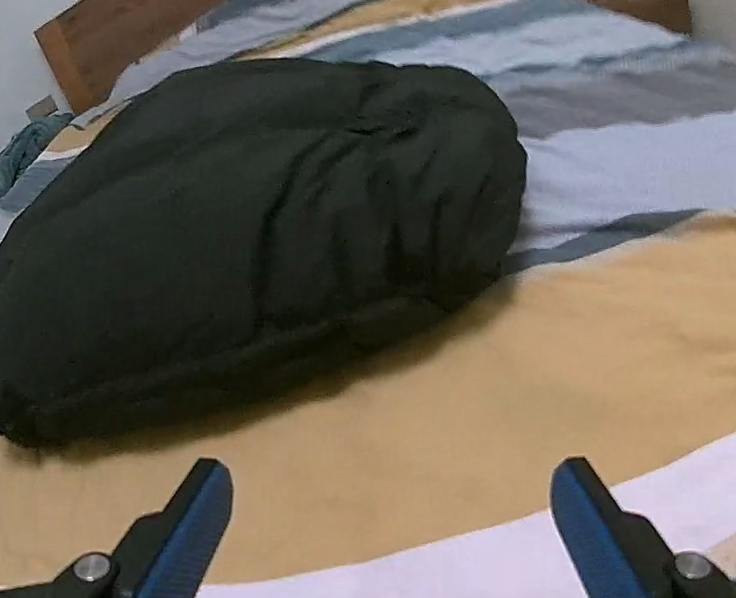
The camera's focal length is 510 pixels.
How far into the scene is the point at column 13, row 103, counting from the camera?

~1.687 m

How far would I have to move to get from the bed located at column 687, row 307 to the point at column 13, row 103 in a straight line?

~2.415 m

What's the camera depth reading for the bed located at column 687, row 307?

~0.246 m

